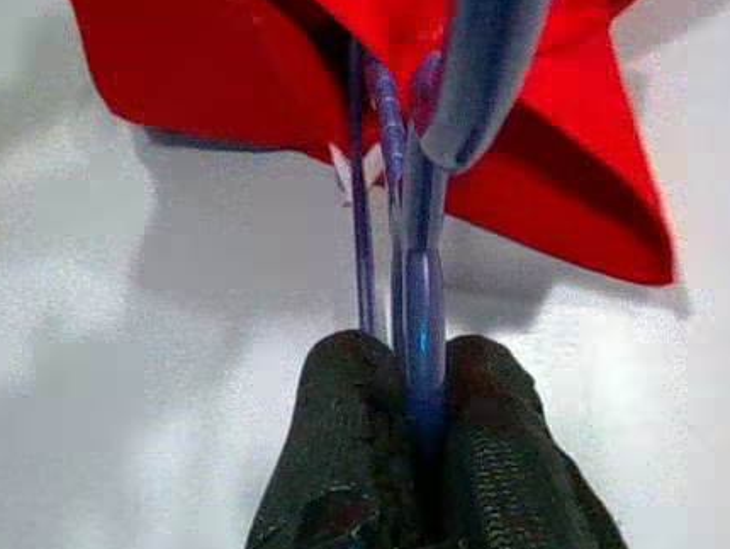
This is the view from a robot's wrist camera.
Measured from the camera, the closer of the spot at pixel 291,339 and the spot at pixel 133,296 is the spot at pixel 291,339.
The spot at pixel 574,509 lies at roughly sixty-three millimetres from the camera.
The distance separating the spot at pixel 574,509 and the spot at pixel 158,213 is roughly two hundred forty-five millimetres.
The spot at pixel 121,257 is at a depth of two hundred seventy-five millimetres.
